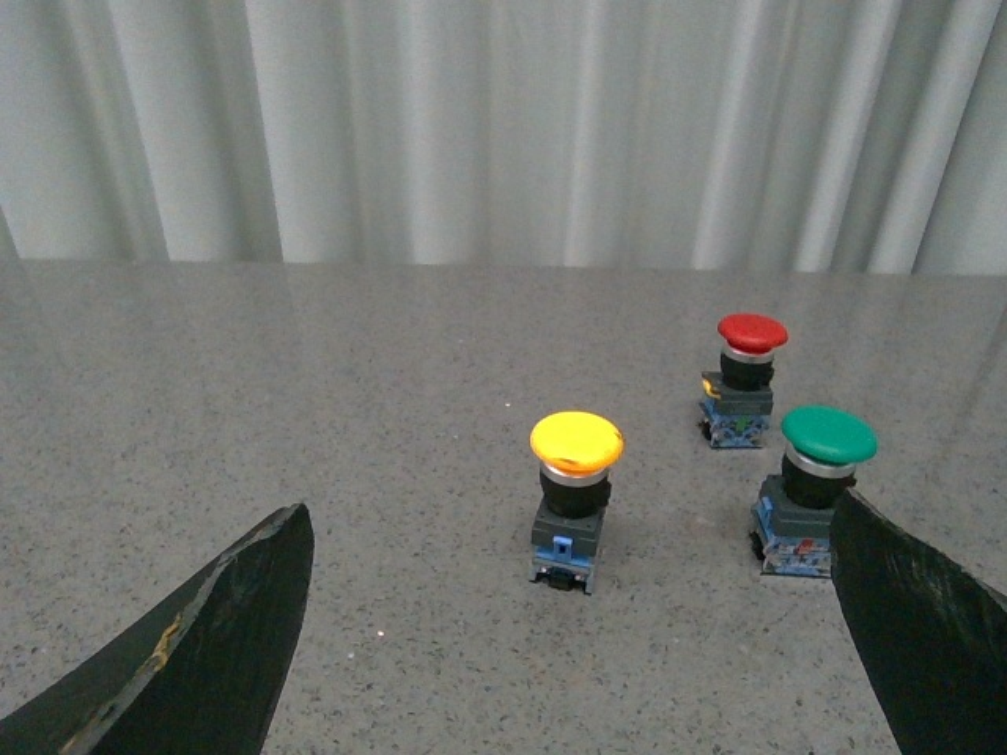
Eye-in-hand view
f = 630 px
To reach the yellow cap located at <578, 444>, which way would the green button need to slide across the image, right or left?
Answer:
Left
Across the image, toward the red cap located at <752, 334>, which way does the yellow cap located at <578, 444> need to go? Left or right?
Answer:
Right
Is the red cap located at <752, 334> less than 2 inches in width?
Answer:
Yes
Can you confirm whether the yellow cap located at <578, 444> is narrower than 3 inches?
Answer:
Yes
